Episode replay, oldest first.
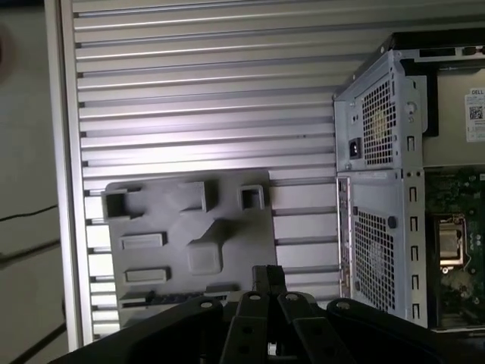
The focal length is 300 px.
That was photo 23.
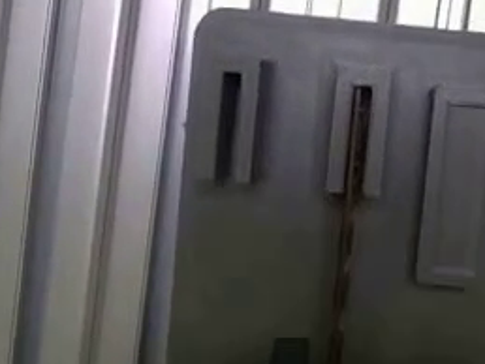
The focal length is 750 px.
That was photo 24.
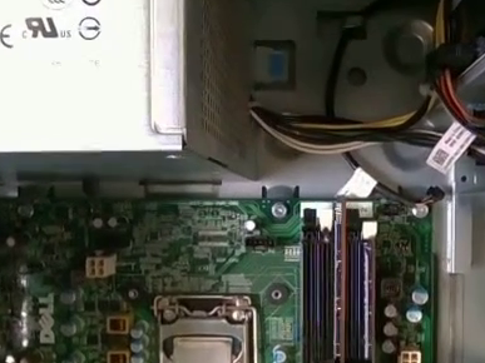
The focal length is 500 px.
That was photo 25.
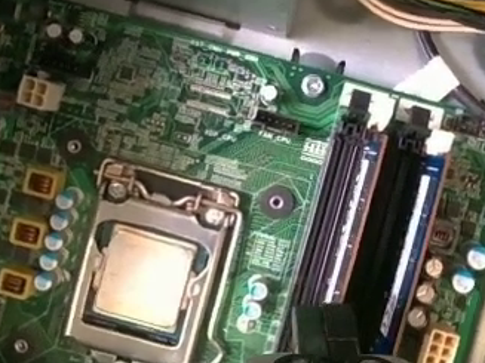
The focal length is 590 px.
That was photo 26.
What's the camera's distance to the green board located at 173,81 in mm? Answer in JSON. {"value_mm": 209}
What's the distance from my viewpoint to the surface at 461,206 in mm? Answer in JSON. {"value_mm": 207}
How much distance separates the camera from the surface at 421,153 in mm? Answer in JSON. {"value_mm": 190}
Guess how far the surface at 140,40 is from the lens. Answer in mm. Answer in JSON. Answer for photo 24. {"value_mm": 234}
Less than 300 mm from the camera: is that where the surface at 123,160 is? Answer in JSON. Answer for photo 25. {"value": true}
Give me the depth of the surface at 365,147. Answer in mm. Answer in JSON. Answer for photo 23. {"value_mm": 325}
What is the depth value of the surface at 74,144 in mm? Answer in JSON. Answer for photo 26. {"value_mm": 212}
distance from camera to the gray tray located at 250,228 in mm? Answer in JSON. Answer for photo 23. {"value_mm": 393}
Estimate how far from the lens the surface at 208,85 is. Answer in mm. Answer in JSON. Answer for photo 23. {"value_mm": 395}
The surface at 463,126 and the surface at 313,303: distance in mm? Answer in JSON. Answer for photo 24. {"value_mm": 70}
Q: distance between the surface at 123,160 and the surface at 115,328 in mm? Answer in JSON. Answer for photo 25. {"value_mm": 139}
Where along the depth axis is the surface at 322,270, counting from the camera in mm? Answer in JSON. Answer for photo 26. {"value_mm": 204}
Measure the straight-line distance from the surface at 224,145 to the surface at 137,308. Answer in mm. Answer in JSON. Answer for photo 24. {"value_mm": 66}
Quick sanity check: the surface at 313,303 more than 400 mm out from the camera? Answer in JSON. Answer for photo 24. {"value": false}
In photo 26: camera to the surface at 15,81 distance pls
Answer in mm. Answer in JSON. {"value_mm": 212}
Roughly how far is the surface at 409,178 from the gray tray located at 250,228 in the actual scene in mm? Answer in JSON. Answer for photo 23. {"value_mm": 215}
